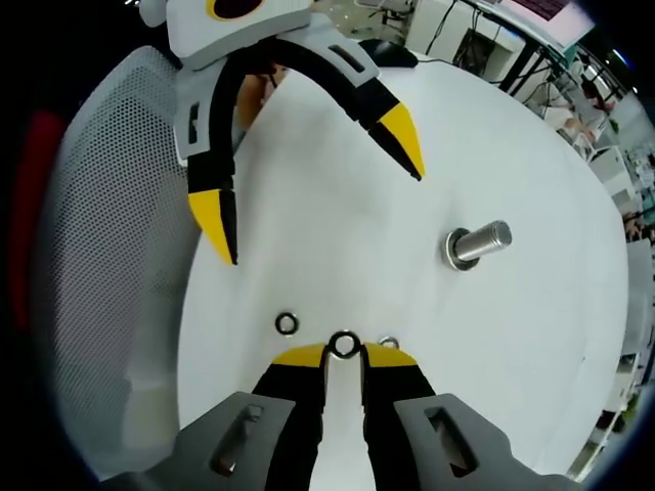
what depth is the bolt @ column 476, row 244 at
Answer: approximately 12.4cm
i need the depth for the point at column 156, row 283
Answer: approximately 16.8cm
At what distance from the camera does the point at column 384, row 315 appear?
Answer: approximately 16.2cm
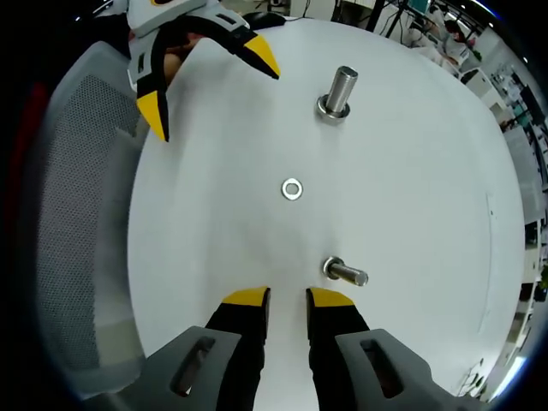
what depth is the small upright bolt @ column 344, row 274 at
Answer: approximately 11.3cm
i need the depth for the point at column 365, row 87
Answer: approximately 19.2cm
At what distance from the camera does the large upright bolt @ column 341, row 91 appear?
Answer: approximately 13.2cm
